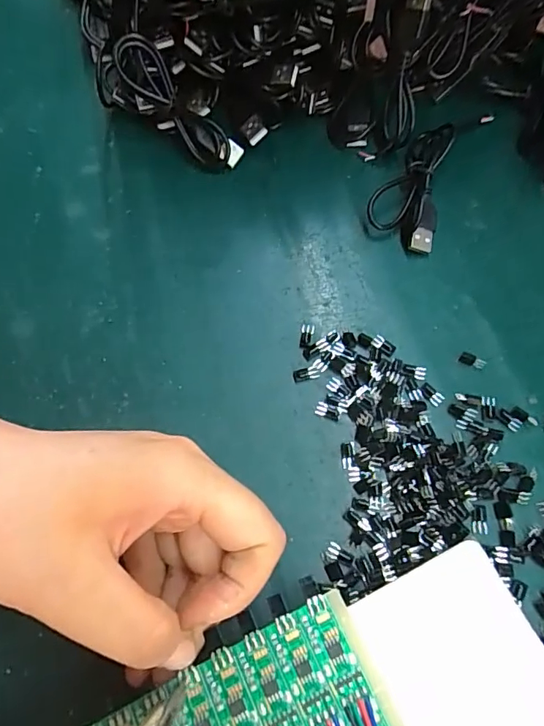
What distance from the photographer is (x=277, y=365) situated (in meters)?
0.245

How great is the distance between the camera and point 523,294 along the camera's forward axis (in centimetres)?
26.1

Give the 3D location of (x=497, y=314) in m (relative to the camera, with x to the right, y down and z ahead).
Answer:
(0.117, -0.025, 0.255)

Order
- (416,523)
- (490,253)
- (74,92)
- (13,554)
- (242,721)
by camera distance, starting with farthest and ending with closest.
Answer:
(74,92) → (490,253) → (416,523) → (242,721) → (13,554)

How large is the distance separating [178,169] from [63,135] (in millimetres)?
76

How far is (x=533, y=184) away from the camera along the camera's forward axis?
29.1 centimetres

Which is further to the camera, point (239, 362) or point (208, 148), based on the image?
point (208, 148)

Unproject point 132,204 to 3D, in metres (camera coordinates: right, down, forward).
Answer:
(-0.081, -0.092, 0.284)

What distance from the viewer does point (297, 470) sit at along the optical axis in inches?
8.86

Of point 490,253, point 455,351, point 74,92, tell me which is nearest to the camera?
point 455,351

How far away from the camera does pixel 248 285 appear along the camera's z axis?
0.863ft

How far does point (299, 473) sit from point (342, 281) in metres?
0.105

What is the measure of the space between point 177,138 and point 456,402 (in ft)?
0.746

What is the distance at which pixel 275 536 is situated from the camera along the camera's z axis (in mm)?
159

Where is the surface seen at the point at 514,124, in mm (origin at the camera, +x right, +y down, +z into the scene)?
(149, -147, 303)

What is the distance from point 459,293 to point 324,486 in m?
0.124

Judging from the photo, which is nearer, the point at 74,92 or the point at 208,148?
the point at 208,148

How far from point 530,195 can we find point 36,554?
305 millimetres

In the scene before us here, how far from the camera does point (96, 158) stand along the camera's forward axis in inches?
11.67

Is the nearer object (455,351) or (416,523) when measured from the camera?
(416,523)

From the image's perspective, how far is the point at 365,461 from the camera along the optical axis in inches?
8.76

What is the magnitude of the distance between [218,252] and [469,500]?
0.579ft

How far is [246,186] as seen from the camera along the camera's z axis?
0.959ft
